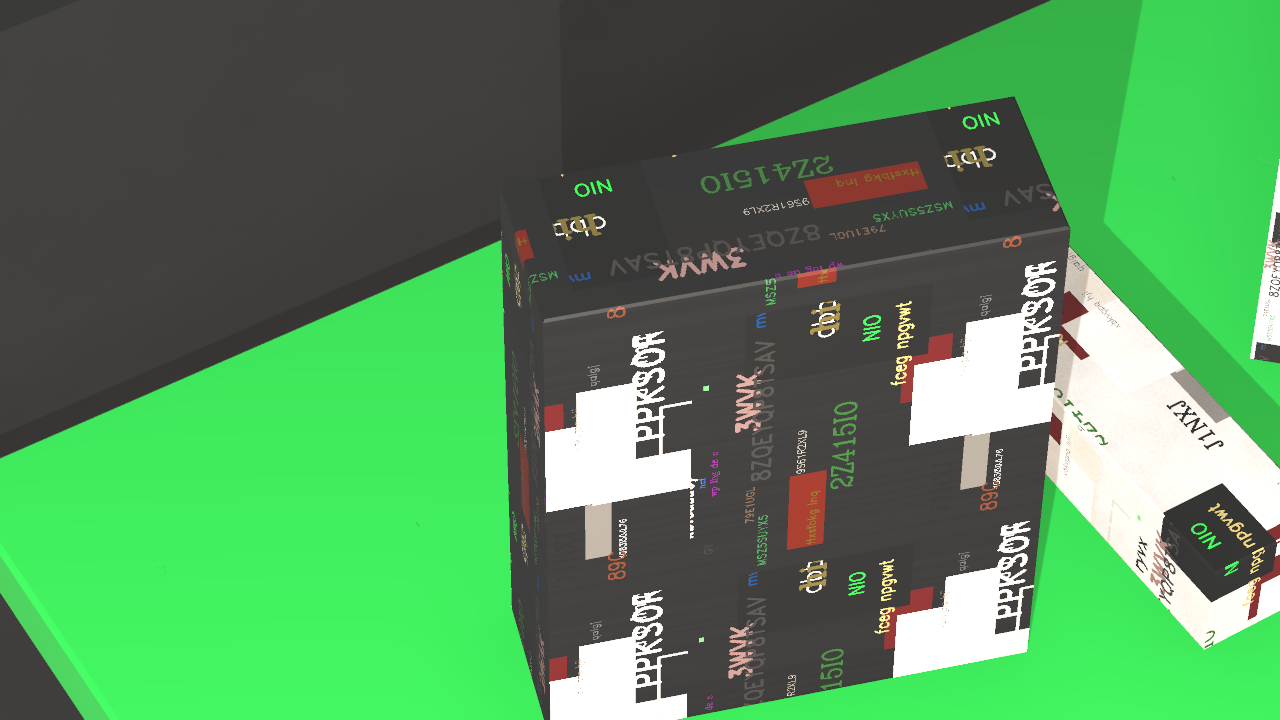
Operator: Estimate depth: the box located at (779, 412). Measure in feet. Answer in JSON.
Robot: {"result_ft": 4.6}
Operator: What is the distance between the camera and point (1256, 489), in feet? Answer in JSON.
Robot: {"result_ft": 5.0}
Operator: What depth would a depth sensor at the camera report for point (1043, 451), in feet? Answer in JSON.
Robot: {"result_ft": 4.8}
